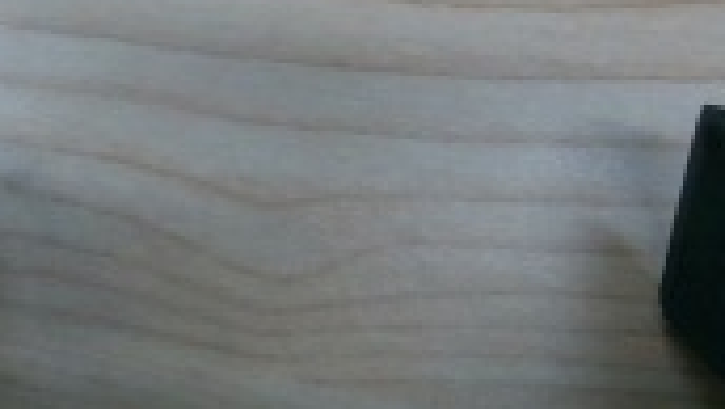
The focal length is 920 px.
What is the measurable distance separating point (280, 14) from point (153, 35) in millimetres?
16

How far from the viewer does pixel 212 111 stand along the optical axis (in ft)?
0.359

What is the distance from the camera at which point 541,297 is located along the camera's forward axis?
0.107m

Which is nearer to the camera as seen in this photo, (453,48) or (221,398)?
(221,398)

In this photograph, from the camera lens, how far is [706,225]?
90mm

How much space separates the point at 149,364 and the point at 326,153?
0.105ft

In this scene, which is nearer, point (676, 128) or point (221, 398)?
point (221, 398)

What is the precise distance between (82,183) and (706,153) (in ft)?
0.212

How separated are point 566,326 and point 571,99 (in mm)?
29

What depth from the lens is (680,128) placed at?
0.118m

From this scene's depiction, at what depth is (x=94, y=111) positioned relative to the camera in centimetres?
10.7

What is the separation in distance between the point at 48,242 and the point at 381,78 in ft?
0.147

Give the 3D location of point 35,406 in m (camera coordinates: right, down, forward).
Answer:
(-0.034, 0.021, 0.094)

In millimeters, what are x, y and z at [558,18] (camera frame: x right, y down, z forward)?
(25, -24, 122)

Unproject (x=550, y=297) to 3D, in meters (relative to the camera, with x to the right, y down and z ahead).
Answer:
(0.020, 0.010, 0.108)

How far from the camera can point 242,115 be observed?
110 mm

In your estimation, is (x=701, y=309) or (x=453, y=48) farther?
(x=453, y=48)

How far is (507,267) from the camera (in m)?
0.108

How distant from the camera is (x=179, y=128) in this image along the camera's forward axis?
0.355ft

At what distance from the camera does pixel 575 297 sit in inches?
4.25

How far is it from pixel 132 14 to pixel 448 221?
0.047 m
